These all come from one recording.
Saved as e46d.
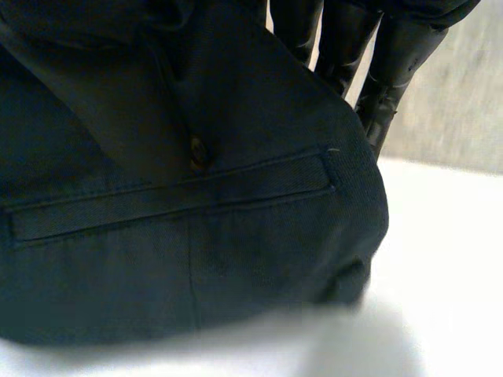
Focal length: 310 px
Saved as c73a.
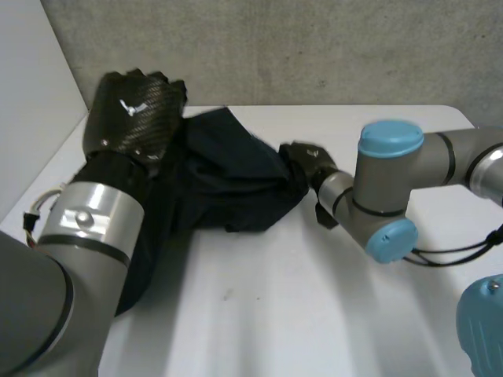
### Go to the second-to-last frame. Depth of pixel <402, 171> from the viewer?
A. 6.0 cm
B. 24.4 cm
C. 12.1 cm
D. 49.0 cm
D.

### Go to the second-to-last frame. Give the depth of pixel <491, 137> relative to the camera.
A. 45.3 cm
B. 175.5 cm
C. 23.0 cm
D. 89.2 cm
A.

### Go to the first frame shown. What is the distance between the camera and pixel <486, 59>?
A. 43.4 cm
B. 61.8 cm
A.

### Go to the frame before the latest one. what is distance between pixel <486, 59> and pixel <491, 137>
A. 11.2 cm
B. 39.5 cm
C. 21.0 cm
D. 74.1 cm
A.

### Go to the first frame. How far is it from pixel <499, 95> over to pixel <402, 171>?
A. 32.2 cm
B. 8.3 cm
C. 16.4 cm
C.

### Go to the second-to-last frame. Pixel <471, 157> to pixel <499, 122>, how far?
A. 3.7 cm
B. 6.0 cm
B.

